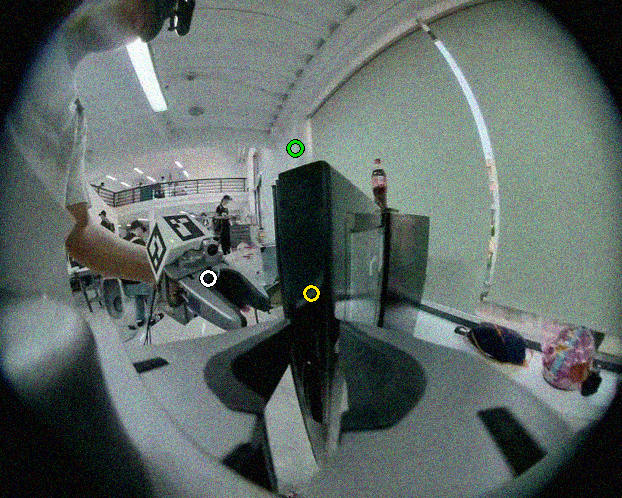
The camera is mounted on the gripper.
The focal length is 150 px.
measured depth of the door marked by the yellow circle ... 0.092 m.
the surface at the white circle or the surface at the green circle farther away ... The surface at the green circle.
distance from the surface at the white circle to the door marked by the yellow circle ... 0.160 m.
